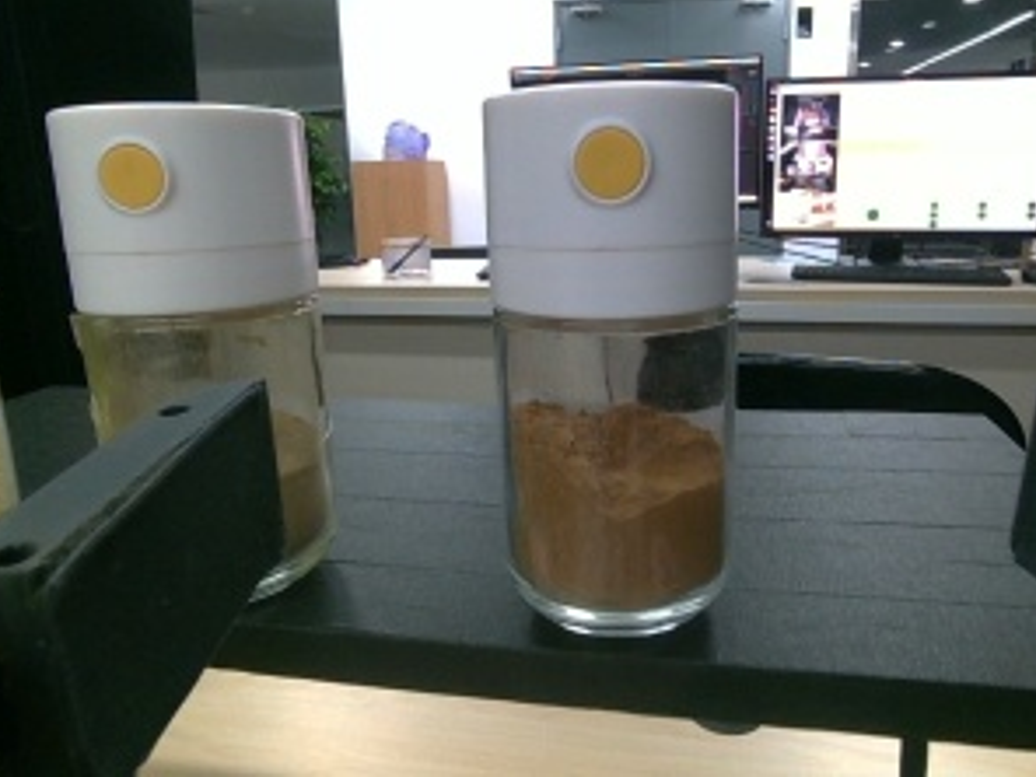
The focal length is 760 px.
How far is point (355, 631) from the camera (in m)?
0.19
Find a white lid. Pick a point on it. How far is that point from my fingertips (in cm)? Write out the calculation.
Where the fingertips would meet: at (635, 398), depth ≈ 11.2 cm
White lid: at (183, 173), depth ≈ 17.1 cm
Forward = object depth − fingertip depth = 17.1 − 11.2 = 5.9 cm
Right of the fingertips ≈ -9.7 cm
Down from the fingertips ≈ -4.7 cm
Straight-line distance = √(forward² + right² + down²) = √(5.9² + (-9.7)² + (-4.7)²) = 12.3 cm
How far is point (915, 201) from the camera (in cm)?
166.5
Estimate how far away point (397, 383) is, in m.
1.70
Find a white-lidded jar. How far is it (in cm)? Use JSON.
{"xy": [610, 155], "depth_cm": 15.0}
